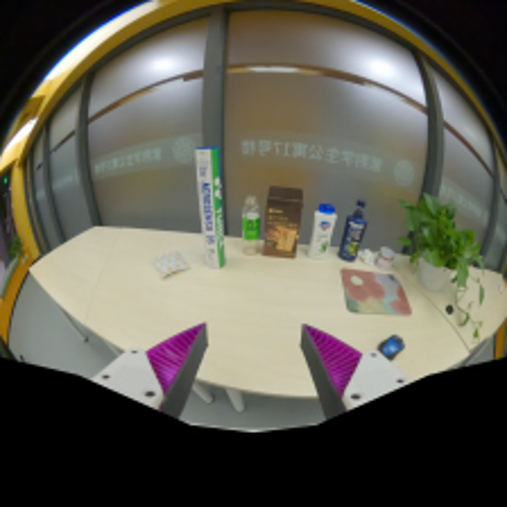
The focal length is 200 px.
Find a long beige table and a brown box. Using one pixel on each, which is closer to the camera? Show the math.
Long beige table: pixel (227, 295), depth ~ 56.5 cm
Brown box: pixel (284, 220), depth ~ 64.0 cm
Comparison: 56.5 < 64.0
Answer: long beige table
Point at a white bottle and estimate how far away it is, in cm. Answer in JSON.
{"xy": [324, 229], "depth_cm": 64.6}
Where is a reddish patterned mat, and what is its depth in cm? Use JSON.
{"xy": [374, 290], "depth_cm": 56.4}
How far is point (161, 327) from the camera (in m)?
0.46
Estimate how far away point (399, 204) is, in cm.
71.1
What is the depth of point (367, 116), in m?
0.54
